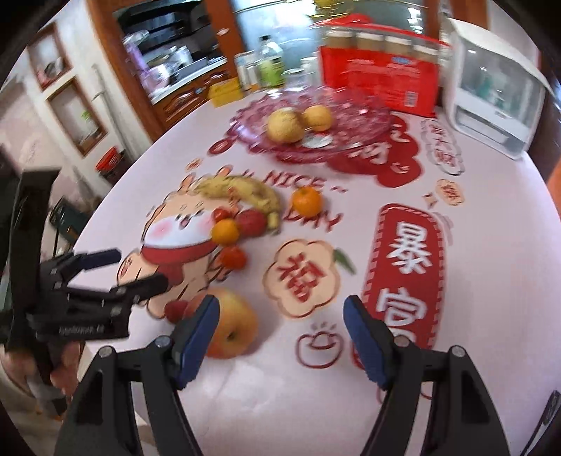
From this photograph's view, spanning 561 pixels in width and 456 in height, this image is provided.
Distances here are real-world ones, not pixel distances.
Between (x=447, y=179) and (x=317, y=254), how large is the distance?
0.258 m

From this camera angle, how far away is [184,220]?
0.985ft

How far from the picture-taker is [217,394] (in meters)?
0.168

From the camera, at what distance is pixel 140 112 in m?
0.887

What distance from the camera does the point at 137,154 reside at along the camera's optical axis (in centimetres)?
123.8

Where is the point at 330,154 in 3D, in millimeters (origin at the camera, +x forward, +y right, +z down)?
(228, 56, -100)

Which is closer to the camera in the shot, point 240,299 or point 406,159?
point 240,299

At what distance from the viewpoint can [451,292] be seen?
0.581 feet

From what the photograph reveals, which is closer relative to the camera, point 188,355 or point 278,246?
point 188,355

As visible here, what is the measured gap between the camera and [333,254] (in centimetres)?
23.0

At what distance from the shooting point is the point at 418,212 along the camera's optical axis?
0.780ft

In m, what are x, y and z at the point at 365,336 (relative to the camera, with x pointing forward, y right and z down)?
(0.083, 0.037, 0.042)

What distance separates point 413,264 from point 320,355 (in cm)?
13.9

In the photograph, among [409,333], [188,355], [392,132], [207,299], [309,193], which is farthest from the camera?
[392,132]

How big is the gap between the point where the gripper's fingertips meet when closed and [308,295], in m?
0.088

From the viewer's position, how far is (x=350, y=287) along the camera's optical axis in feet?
0.681

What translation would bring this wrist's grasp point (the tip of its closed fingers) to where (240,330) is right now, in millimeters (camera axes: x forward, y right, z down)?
(34, -35, 36)

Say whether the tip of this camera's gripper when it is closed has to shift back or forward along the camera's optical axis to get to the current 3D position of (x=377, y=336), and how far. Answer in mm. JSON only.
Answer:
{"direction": "back", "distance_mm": 52}

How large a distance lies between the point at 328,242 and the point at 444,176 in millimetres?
236

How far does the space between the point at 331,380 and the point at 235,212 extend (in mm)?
235

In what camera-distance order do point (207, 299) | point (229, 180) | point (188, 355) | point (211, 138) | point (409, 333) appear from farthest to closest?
1. point (211, 138)
2. point (229, 180)
3. point (409, 333)
4. point (207, 299)
5. point (188, 355)

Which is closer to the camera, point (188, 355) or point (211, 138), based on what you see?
point (188, 355)

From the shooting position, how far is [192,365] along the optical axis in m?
0.073

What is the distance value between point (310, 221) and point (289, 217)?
28mm

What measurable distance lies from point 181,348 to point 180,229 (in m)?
0.255

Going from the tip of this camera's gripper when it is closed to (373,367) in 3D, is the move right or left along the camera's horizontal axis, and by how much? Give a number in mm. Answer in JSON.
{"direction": "right", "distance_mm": 37}

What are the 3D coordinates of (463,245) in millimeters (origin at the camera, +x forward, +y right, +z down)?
(200, 232, 5)
